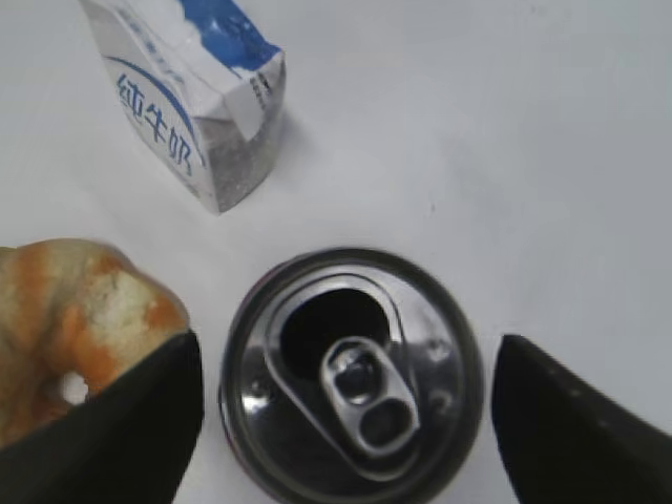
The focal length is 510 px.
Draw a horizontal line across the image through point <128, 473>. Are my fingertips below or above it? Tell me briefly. In the image, the fingertips are above point <128, 473>.
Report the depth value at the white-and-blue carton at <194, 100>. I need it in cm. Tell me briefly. Around 17.7 cm.
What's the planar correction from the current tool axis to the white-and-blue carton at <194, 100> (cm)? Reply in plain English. Needs 5.2 cm left and 5.4 cm up to point at the white-and-blue carton at <194, 100>.
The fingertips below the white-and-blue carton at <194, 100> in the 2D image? Yes.
